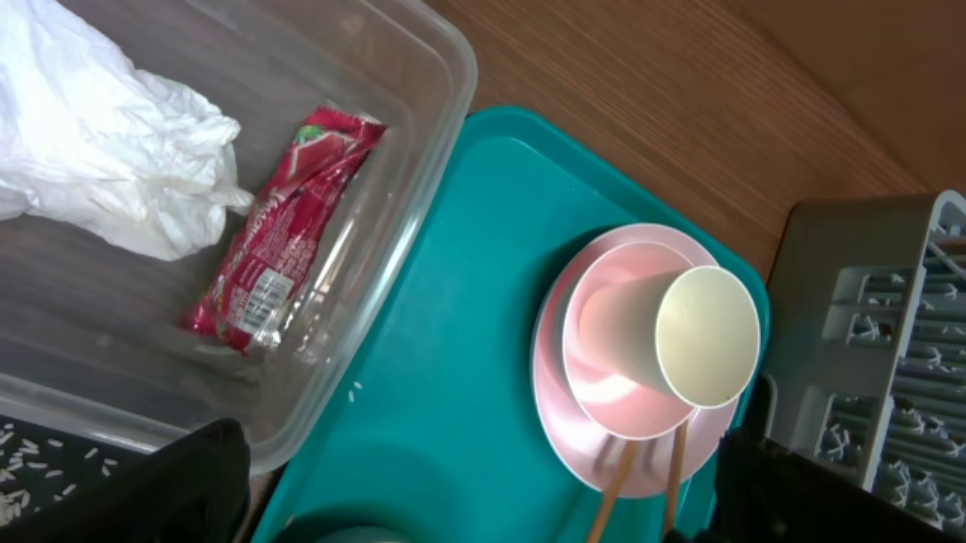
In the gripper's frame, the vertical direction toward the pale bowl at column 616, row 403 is down.
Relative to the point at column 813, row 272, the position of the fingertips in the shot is lower.
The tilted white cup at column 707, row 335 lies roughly 205 millimetres from the fingertips.
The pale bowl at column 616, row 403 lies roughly 257 millimetres from the fingertips.
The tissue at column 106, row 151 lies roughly 205 millimetres from the fingertips.
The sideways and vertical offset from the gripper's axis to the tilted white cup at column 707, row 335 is 119 millimetres to the right and 73 millimetres down.
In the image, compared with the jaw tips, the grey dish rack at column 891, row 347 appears higher.
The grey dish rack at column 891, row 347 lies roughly 358 millimetres from the fingertips.
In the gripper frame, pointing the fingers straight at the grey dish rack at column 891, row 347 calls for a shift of 273 millimetres to the right and 116 millimetres down.
